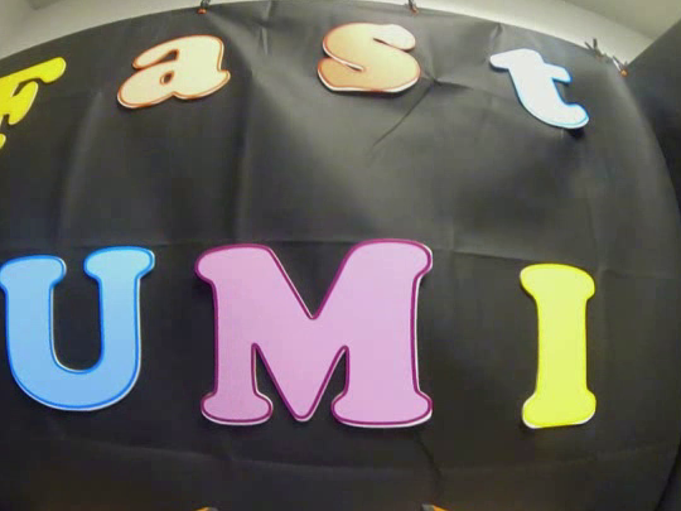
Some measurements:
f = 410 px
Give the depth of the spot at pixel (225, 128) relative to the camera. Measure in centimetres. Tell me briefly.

Its depth is about 70.1 cm.

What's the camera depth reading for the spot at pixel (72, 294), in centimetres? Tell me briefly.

Maybe 59.5 cm.

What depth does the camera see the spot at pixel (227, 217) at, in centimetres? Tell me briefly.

I'd estimate 65.4 cm.

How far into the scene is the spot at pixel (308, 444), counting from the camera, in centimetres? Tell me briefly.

The camera is 56.3 cm from the spot at pixel (308, 444).

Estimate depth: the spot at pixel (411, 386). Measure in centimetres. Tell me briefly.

Around 57.3 cm.

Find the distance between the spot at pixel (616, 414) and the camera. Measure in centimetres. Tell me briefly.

It's roughly 56.5 cm from the lens.

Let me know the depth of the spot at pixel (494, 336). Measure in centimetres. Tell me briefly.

I'd say 60.3 cm.

